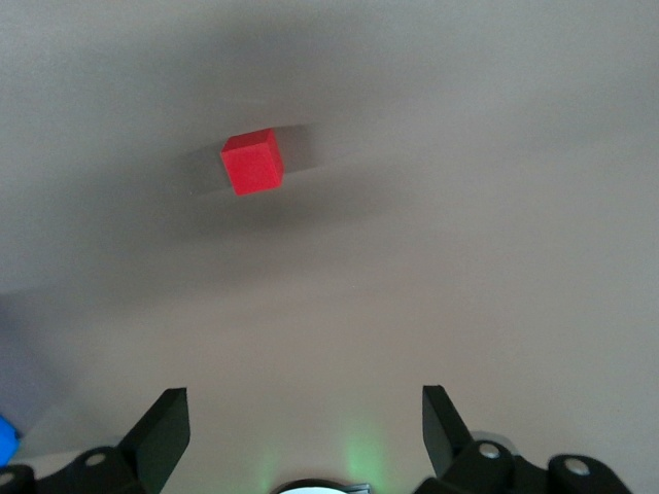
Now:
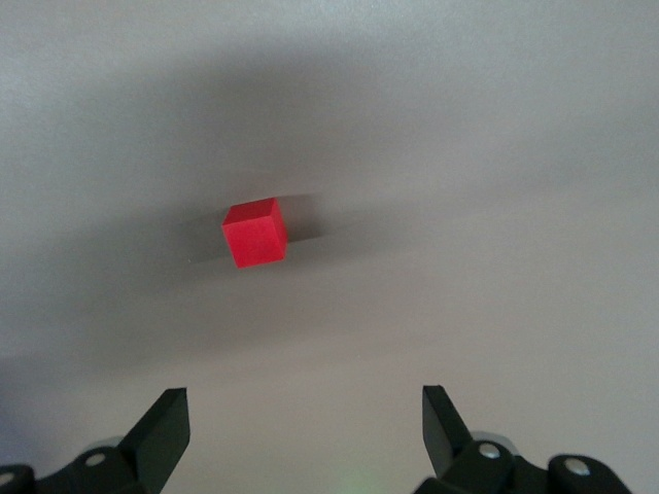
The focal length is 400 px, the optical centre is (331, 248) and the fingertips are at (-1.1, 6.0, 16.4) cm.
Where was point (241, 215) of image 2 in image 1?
[239, 143]
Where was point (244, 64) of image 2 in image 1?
out of view
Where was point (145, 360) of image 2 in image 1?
[151, 299]
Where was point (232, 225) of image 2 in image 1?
[230, 152]
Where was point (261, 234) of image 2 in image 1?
[258, 161]
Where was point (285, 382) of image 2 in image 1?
[286, 319]
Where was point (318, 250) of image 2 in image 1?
[314, 179]
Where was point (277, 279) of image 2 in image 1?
[275, 210]
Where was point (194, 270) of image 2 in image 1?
[195, 202]
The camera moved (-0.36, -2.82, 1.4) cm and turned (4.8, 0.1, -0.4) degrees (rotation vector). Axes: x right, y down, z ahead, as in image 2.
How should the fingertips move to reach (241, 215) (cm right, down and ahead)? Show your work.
Match in image 1: (239, 143)
Lens distortion: small
Without the rotation = (239, 143) rotated by (-4.8, -0.1, 0.4) degrees = (241, 177)
Parallax in y = 177 - 215 = -38 px
Pixels from centre = 177 - 248 = -71 px
Depth = (focal length · move down - pixels from centre · move ahead) / parallax = (400 · (-2.82) - (-71) · 1.4) / (-38) = (-1128 - (-99.4)) / (-38) = -1028.6 / (-38) = 27.1 cm
Right of the camera = (x - centre x) · depth / focal length = (241 - 331) · 27.1 / 400 = -6.1 cm
Down from the camera = (y - centre y) · depth / focal length = (215 - 248) · 27.1 / 400 = -2.2 cm
From the fingertips = (right, down, depth) - fingertips = (-6.1, -2.2, 27.1) - (-1.1, 6.0, 16.4) = (-5.0, -8.2, 10.7) cm
Between the fingers? no
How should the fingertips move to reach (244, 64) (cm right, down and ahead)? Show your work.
Match in image 1: out of view, so can't triangulate
Depth ≈ 25.0 cm
Right of the camera = (x - centre x) · depth / focal length = (244 - 331) · 25.0 / 400 = -5.4 cm
Down from the camera = (y - centre y) · depth / focal length = (64 - 248) · 25.0 / 400 = -11.5 cm
From the fingertips = (right, down, depth) - fingertips = (-5.4, -11.5, 25.0) - (-1.1, 6.0, 16.4) = (-4.3, -17.5, 8.6) cm
Between the fingers? no
